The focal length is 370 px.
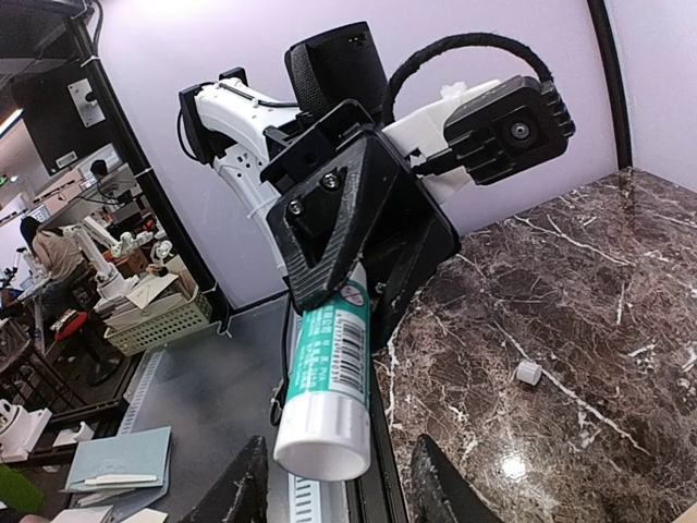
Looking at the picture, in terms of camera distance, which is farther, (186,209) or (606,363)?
(186,209)

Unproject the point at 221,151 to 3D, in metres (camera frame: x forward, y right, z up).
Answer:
(0.473, -0.158, 0.148)

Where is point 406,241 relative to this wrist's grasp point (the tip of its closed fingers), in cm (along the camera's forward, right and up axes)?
(6.9, 3.0, 6.1)

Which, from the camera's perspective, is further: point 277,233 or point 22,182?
point 22,182

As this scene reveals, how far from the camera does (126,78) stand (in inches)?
22.39

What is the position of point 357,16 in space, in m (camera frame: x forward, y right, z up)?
(0.563, 0.034, 0.433)

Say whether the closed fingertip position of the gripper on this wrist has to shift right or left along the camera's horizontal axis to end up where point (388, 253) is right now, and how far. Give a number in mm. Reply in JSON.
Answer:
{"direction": "right", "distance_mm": 21}

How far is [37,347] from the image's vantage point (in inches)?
98.76

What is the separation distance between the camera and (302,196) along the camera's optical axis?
0.541 ft

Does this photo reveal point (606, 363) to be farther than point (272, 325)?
No

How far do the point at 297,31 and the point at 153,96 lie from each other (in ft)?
0.958

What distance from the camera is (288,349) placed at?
0.618m

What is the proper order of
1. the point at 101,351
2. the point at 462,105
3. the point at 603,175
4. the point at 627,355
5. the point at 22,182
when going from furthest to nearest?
the point at 22,182
the point at 101,351
the point at 603,175
the point at 627,355
the point at 462,105

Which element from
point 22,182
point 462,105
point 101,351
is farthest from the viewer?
point 22,182

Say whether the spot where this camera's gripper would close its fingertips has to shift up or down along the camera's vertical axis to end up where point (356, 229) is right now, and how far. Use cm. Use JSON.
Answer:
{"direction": "up", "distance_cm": 6.3}

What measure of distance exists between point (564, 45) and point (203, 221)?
848 millimetres

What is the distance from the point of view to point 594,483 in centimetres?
24.5

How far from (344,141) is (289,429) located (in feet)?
0.420

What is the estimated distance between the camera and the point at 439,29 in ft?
1.903

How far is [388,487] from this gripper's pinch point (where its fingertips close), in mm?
316

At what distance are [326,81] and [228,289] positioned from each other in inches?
25.25

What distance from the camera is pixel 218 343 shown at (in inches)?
28.18

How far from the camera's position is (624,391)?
30.4 centimetres

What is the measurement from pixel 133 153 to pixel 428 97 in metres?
0.568

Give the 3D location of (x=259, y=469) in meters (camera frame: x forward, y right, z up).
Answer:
(0.081, -0.019, -0.051)

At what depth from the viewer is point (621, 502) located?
0.216m

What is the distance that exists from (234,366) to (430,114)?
22.44 inches
